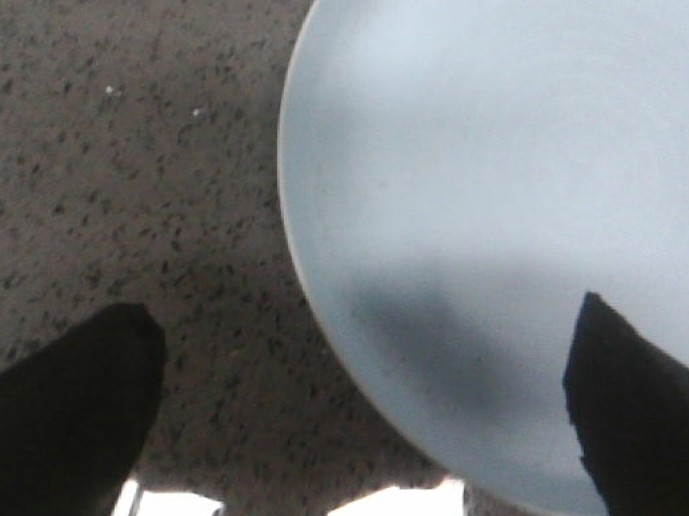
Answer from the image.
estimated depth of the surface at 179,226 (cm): 18.9
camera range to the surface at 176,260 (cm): 18.7
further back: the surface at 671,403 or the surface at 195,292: surface at 195,292
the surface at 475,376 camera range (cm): 18.8
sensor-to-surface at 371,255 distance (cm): 18.7
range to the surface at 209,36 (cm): 19.7
